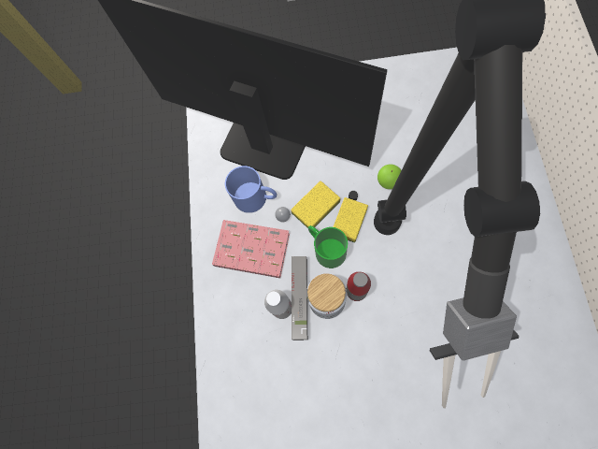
Input: i need the depth for the mug at pixel (247, 186)
Output: 1173 millimeters, roughly.
Input: The mug at pixel (247, 186) to the jar at pixel (326, 296), how far?
Output: It comes to 403 millimeters.
Input: camera to the spot at (244, 205) distance pls
Output: 1098 millimeters from the camera.
